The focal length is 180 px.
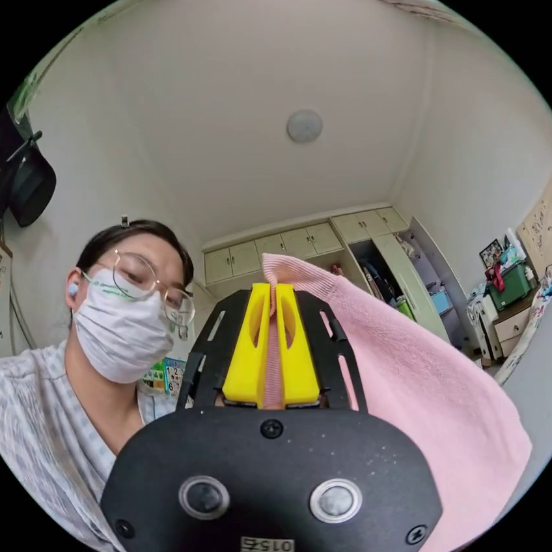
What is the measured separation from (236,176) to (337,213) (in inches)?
103.37

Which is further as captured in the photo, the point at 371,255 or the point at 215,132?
the point at 371,255

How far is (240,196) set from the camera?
3549mm

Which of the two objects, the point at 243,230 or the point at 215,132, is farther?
the point at 243,230

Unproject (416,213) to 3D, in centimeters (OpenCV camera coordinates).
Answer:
(345.5, -157.7, 358.5)

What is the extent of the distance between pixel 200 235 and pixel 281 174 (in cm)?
234.4

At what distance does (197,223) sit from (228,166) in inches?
59.93

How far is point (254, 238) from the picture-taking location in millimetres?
4386

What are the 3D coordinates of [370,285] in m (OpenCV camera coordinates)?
(1.952, 0.170, 3.465)

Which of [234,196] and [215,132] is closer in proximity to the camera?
[215,132]

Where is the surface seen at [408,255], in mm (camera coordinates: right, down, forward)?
(3228, -546, 3773)

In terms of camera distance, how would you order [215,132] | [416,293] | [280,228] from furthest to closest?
[280,228] > [416,293] > [215,132]

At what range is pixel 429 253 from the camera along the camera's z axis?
3.413 meters

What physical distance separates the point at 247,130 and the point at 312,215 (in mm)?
2559

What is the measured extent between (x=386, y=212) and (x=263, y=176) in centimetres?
342.4

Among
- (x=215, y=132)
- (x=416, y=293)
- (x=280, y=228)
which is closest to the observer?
(x=215, y=132)

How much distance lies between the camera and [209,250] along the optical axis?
433.7 cm

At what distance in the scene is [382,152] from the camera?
305.3cm

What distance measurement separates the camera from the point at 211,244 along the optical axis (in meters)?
4.298

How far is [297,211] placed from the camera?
4.258m

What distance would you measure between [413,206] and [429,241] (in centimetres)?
99.1

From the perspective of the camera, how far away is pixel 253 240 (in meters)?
4.407

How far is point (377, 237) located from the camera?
3.937 metres
